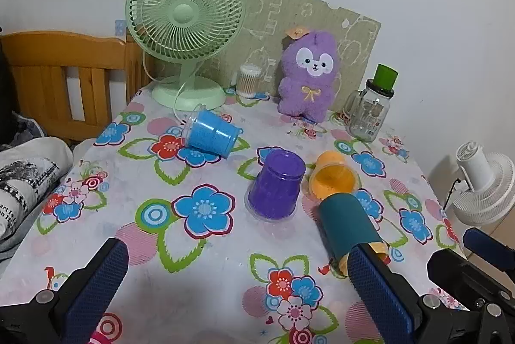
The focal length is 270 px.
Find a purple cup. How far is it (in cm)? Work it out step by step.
Location: (276, 185)
Endpoints: (266, 219), (286, 150)
Size in pixels = sqrt((286 - 266)^2 + (219 - 150)^2) = 72 px
Physical size ≈ 9.5 cm
Depth = focal length * physical size / size in pixels = 270 * 9.5 / 72 = 35.6 cm
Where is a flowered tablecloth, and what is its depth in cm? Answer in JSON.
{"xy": [156, 300], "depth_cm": 24.3}
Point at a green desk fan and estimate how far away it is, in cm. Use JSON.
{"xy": [186, 28], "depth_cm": 41.3}
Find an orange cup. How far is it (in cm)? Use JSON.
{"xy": [331, 175], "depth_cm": 41.4}
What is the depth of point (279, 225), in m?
0.354
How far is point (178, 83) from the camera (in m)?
0.610
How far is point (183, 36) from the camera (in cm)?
42.4
